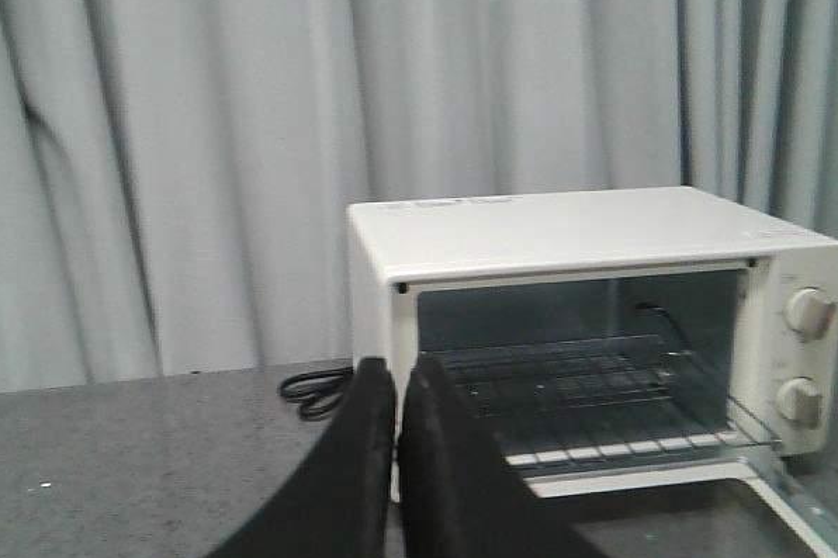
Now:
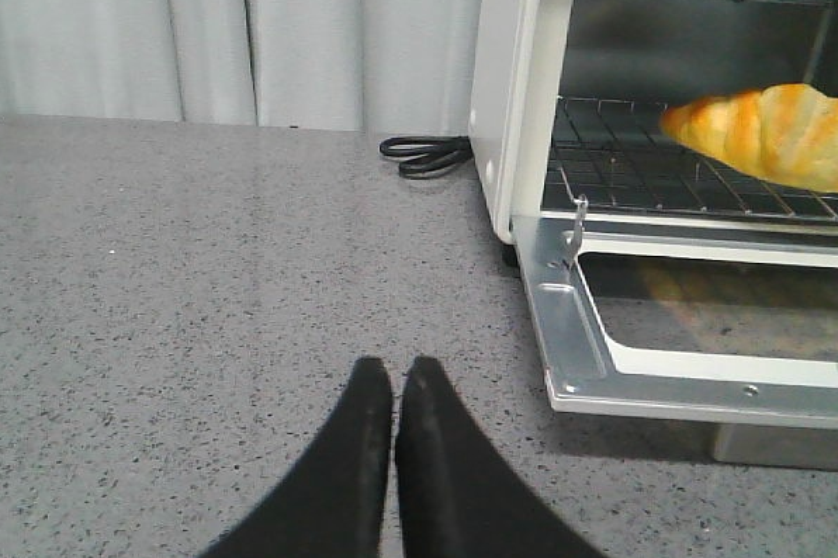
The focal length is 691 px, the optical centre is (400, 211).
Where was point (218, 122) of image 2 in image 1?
[124, 378]
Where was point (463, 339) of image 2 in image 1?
out of view
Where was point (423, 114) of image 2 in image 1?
[313, 339]
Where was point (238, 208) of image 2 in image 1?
[158, 487]
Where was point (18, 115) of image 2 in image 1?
out of view
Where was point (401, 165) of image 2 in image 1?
[300, 408]
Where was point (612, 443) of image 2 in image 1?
out of view
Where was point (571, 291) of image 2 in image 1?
hidden
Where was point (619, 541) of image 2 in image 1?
out of view
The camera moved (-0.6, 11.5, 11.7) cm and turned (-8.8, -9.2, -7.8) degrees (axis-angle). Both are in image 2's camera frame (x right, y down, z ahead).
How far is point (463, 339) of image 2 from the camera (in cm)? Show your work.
Same point in image 1: out of view, so can't triangulate
Estimated depth ~ 37.6 cm
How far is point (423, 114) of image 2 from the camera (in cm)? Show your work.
Same point in image 1: (313, 339)
Lens distortion: small
Corrected for the turn = (313, 339) rotated by (8.8, 9.2, 7.8) degrees = (416, 226)
Disparity in y = 226 - 114 = 112 px
Pixels from centre = 226 - 211 = 15 px
Depth = (focal length * move down - pixels from centre * move ahead) / disparity = (691 * 11.5 - 15 * 11.7) / 112 = (7946.5 - 175.5) / 112 = 7771 / 112 = 69.4 cm
